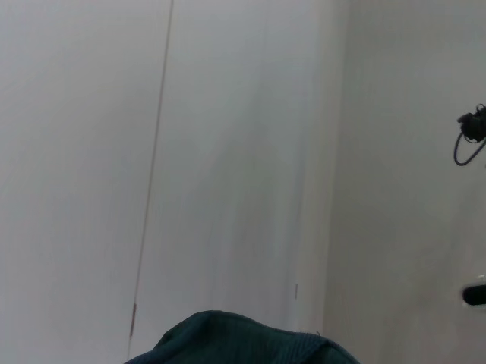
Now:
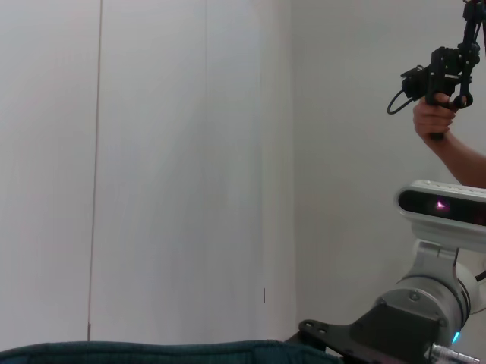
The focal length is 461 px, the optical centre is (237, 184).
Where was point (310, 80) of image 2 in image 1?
[361, 79]
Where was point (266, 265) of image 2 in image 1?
[301, 262]
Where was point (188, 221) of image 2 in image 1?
[233, 211]
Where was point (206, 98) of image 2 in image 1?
[260, 90]
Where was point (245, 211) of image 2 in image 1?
[286, 206]
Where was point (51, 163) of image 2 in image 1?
[115, 144]
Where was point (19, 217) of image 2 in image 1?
[83, 195]
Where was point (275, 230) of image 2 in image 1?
[312, 227]
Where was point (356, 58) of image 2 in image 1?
[412, 59]
